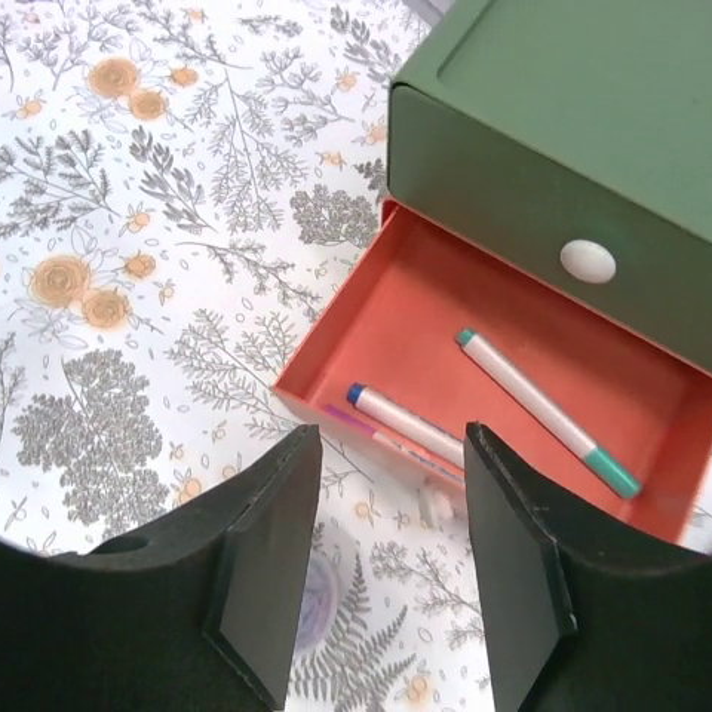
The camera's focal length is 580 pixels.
* **jaw tips to the open red drawer at (426, 289) forward along the gripper's axis:** 6.5 inches.
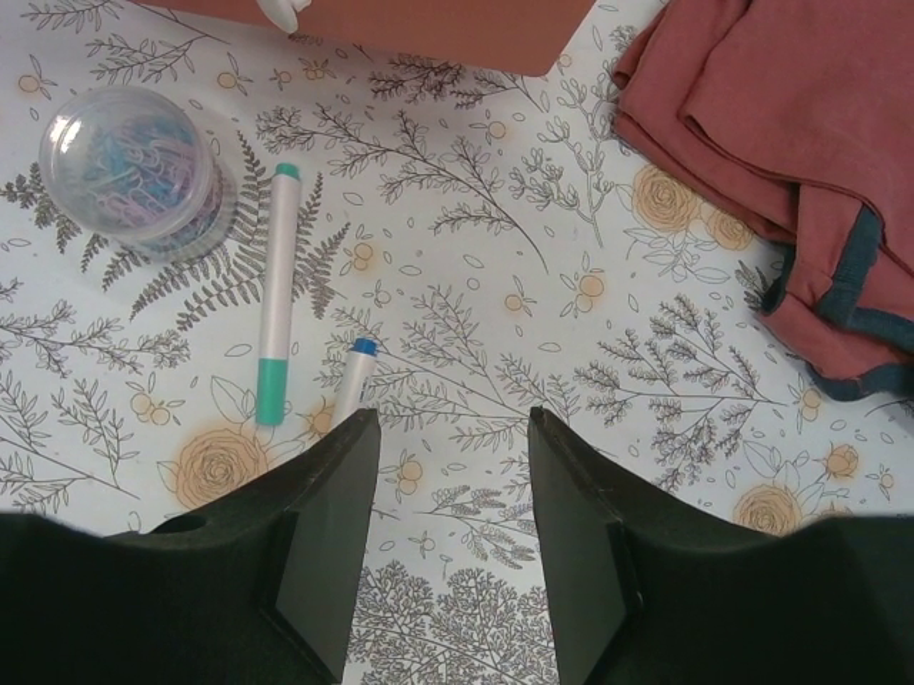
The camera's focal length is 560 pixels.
* **jaw tips to the teal-tipped marker at (274, 293) forward along the gripper's axis:** 4.2 inches.
